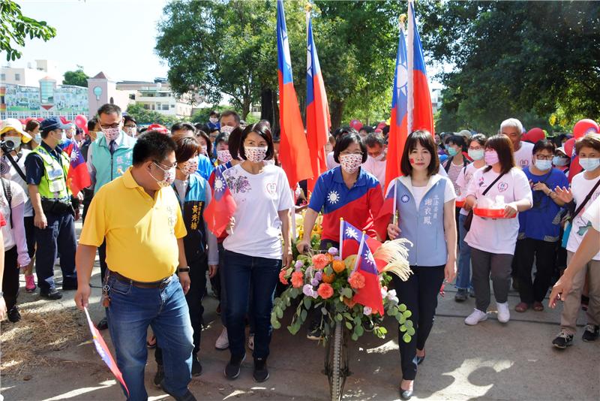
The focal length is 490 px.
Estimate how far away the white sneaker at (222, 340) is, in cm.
468.0
